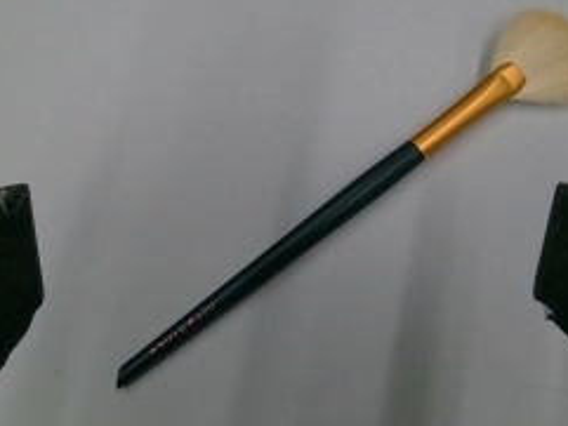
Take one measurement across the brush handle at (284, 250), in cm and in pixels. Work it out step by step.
Physical size ≈ 10.8 cm
Edge pixels: (118, 378), (417, 149)
Size in the image = √((417 − 118)² + (378 − 149)²) = 377 px
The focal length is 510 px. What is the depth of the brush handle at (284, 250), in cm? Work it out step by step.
Depth = focal length × physical size / size in the image = 510 × 10.8 / 377 = 14.6 cm
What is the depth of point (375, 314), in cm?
14.1
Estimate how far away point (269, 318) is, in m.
0.147
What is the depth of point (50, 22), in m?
0.189
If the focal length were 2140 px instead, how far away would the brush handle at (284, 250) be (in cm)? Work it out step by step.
Depth = focal length × physical size / size in the image = 2140 × 10.8 / 377 = 61.3 cm
